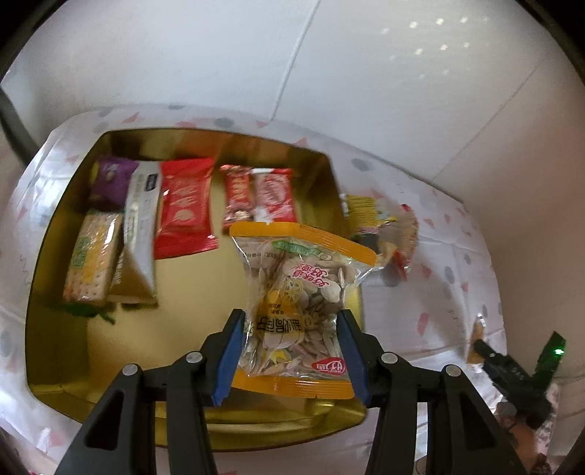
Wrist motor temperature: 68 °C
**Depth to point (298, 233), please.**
About 11.3 centimeters.

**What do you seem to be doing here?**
I seem to be moving a snack packet into or out of a box.

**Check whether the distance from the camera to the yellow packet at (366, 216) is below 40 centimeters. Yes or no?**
Yes.

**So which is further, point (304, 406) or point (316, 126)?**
Point (316, 126).

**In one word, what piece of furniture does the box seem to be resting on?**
Table

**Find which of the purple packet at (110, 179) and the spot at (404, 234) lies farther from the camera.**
The spot at (404, 234).

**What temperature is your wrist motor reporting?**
68 °C

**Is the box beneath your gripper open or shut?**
The box is open, with its contents showing.

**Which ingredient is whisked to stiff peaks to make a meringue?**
Egg whites

